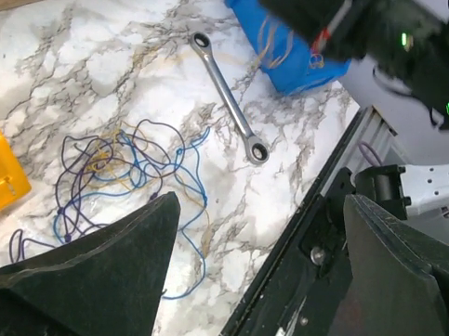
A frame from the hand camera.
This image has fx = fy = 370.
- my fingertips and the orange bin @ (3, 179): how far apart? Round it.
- 30 centimeters
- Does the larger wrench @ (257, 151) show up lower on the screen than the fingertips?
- no
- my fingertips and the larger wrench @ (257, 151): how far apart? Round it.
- 42 centimeters
